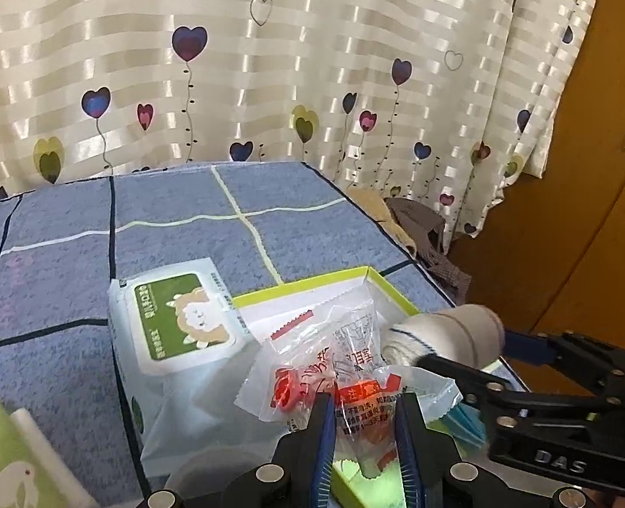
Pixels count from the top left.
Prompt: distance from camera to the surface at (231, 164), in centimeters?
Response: 58.0 cm

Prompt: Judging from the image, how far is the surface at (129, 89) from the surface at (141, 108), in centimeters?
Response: 4.8 cm

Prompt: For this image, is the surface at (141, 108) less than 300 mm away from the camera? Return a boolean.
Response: false

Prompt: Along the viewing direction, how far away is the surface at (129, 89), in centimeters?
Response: 47.4 cm

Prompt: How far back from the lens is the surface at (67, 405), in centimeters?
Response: 20.2 cm

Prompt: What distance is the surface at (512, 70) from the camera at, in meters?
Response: 0.709 m

